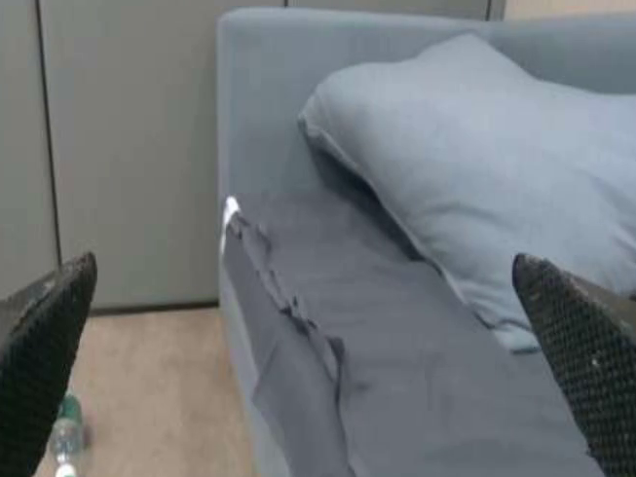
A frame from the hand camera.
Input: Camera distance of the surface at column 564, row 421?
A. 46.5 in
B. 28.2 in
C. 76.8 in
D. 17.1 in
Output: D. 17.1 in
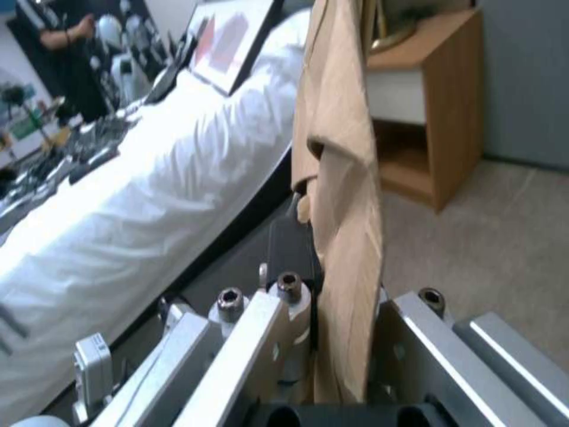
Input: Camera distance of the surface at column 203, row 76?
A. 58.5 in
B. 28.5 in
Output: A. 58.5 in
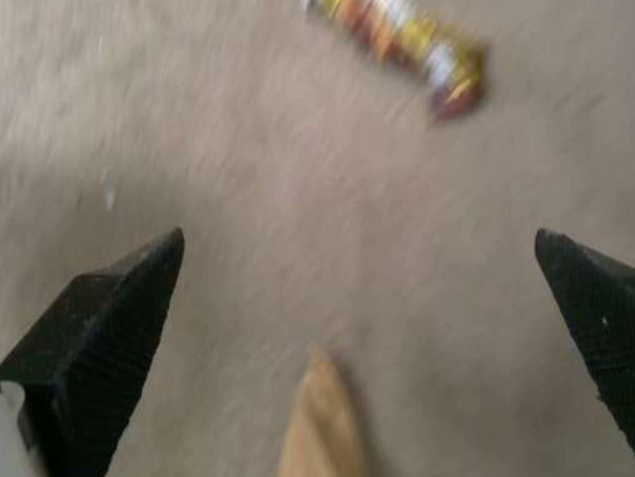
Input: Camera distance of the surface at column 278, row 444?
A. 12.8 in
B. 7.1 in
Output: A. 12.8 in
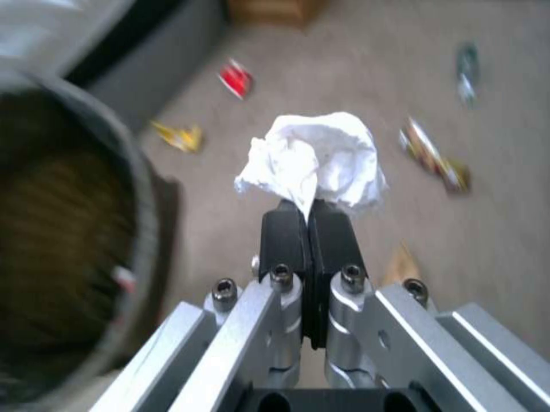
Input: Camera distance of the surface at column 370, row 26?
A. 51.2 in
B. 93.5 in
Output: A. 51.2 in
